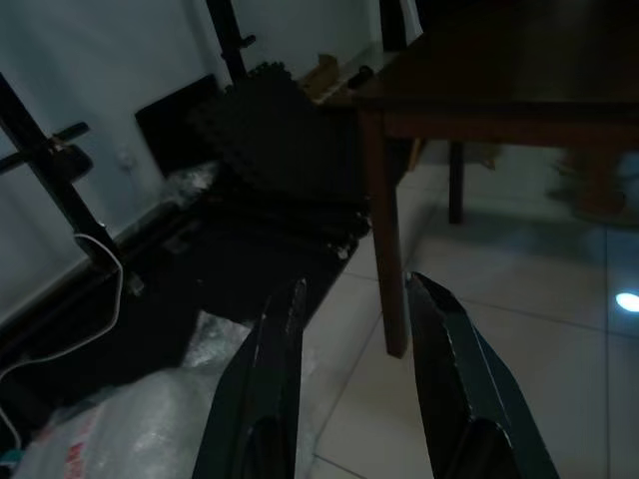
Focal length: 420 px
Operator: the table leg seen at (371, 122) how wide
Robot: 4.8 centimetres.
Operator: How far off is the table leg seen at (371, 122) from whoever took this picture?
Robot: 69.9 centimetres.
